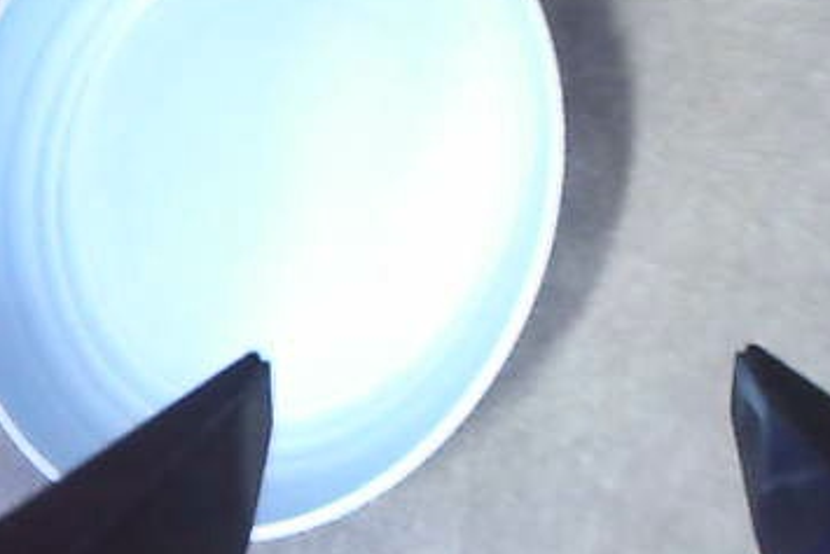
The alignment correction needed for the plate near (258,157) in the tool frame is 72 mm to the left and 49 mm down.
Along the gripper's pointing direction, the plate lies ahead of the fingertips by 185 mm.
